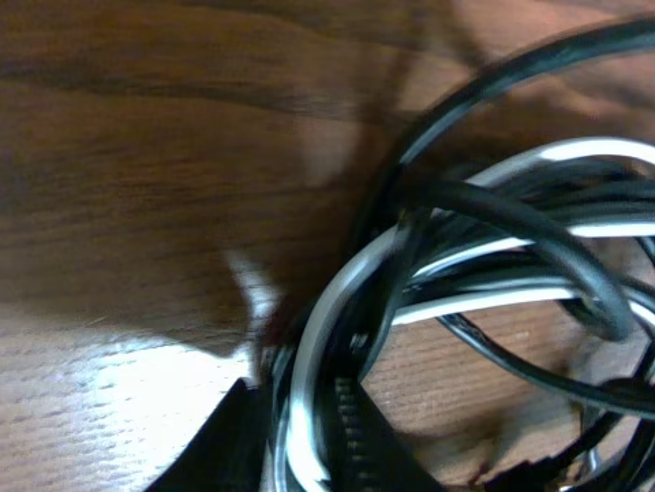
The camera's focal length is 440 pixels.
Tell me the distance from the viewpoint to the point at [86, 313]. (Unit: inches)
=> 3.4 inches
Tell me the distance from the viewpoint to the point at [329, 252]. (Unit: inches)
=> 3.9 inches
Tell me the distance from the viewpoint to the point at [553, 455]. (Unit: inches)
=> 6.5 inches
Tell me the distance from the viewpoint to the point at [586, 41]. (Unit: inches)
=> 3.7 inches
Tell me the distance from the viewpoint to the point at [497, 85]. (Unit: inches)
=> 3.6 inches
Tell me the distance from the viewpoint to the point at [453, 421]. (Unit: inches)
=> 5.6 inches
